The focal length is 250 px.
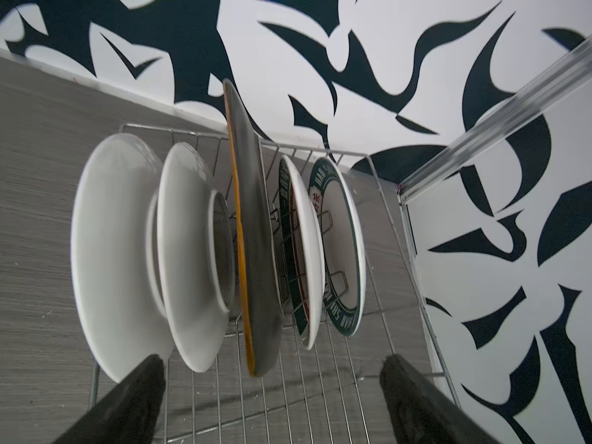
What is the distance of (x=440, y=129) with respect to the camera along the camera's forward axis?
499mm

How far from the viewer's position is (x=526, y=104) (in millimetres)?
425

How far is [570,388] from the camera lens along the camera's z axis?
0.333m

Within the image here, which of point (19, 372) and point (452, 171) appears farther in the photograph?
point (452, 171)

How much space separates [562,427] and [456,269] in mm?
223

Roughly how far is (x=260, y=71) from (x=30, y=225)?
1.198 feet

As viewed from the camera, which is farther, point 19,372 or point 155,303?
point 19,372

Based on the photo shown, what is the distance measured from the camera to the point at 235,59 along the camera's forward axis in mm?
382

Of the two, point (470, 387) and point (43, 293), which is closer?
point (43, 293)

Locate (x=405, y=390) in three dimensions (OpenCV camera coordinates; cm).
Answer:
(3.3, 4.8, 7.9)

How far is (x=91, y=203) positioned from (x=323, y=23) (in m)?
0.360

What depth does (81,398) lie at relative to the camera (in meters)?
0.226

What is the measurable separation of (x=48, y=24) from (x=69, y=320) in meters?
0.390

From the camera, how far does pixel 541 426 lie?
346 mm

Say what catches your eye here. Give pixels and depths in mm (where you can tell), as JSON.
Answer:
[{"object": "dark rounded-square plate", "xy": [257, 250], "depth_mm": 146}, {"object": "dish rack", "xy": [314, 384], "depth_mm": 328}, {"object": "teal-rimmed plate", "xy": [305, 261]}, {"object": "white plate", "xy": [109, 250], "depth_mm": 141}, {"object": "teal-lettered plate", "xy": [343, 245]}]

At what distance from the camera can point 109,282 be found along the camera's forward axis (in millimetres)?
140

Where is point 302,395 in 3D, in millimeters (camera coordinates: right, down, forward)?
(7, 208, 316)

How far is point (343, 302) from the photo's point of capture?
1.021ft
